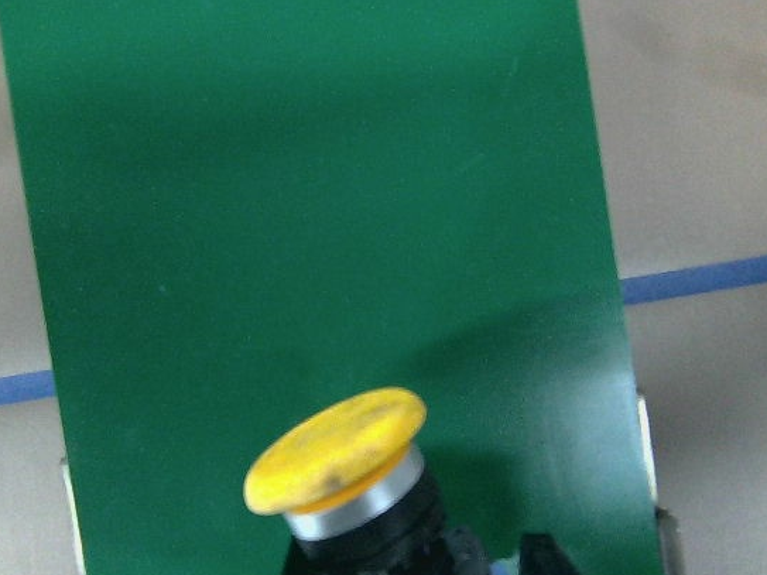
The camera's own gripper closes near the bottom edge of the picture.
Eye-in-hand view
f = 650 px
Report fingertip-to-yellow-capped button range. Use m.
Something like 0.047 m.
